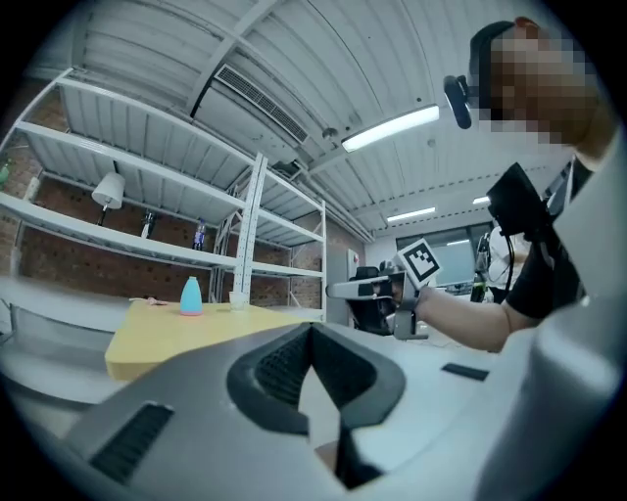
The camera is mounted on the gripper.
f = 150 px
What distance separates the point at (339, 158) from the camera? No need to be exact. Say it as you would aloud.
Answer:
one hundred ninety-five centimetres
Give the depth of the point at (433, 233) relative to the camera. No need to be exact. Say it as you would aloud.
Answer:
four hundred eight centimetres
Which is the far one, the point at (291, 152) or the point at (313, 161)?
Answer:
the point at (313, 161)
Relative to the camera, is the point at (218, 301) nearer than the point at (235, 229)?
Answer:
yes
please estimate depth for the point at (368, 239)
No need to be exact. Say it as you would aloud.
Answer:
four hundred eighty-five centimetres
